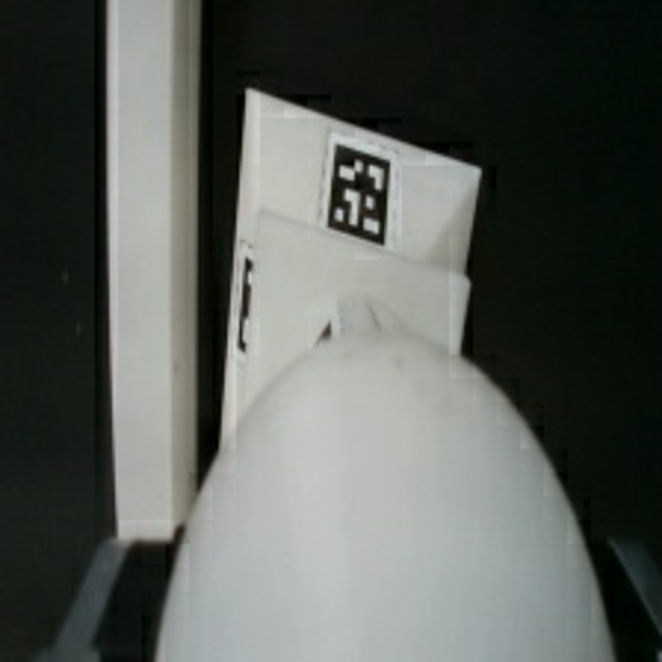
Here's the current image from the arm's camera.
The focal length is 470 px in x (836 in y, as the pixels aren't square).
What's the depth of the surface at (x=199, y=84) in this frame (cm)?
Relative to the camera, the surface at (x=199, y=84) sits at a depth of 16.7cm.

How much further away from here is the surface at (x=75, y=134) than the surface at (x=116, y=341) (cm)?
The surface at (x=75, y=134) is farther from the camera than the surface at (x=116, y=341) by 2.6cm.

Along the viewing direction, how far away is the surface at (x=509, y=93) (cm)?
The distance from the camera to the surface at (x=509, y=93) is 17.4cm.

